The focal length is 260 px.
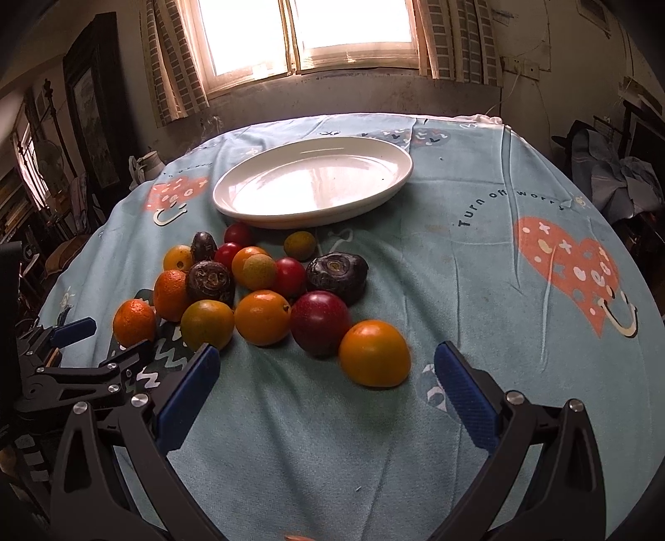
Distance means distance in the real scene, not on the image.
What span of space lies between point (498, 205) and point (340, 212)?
0.179 meters

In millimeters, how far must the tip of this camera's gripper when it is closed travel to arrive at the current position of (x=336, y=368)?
30

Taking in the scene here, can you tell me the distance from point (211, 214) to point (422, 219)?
259 mm

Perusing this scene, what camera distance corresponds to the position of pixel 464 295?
0.546 feet

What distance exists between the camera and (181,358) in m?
0.167

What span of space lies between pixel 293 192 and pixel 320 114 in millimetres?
923

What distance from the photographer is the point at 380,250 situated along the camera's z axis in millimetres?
215

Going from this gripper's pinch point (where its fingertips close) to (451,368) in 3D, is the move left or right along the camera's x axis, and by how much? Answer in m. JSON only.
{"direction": "right", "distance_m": 0.049}

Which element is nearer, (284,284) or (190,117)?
(284,284)

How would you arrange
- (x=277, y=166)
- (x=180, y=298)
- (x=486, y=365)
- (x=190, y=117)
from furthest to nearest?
(x=190, y=117)
(x=277, y=166)
(x=180, y=298)
(x=486, y=365)

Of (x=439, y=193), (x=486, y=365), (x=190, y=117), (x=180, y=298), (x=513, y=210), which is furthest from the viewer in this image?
(x=190, y=117)

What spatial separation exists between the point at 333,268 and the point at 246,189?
225 millimetres

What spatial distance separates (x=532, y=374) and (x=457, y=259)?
0.111 m

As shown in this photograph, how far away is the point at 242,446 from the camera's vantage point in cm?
11.6

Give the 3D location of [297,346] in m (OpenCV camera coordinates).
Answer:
(-0.021, 0.049, 0.165)

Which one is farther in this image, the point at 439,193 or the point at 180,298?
the point at 439,193

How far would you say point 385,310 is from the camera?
17.3 cm

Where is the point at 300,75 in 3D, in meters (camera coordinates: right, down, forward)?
(-0.127, -0.860, 0.874)

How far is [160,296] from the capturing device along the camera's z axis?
17.9 cm

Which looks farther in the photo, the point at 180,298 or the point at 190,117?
the point at 190,117

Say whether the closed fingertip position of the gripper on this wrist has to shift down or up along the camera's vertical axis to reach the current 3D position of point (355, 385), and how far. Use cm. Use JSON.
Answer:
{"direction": "down", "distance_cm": 3.0}

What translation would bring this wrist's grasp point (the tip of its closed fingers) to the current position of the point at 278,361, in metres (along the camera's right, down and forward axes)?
(-0.034, 0.022, 0.028)

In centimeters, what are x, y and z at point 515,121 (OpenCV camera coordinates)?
(83.1, -66.9, 76.1)

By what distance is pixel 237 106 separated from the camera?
100.6 cm

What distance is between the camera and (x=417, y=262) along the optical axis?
197 mm

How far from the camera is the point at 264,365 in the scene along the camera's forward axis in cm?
15.7

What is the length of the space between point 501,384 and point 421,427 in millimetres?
55
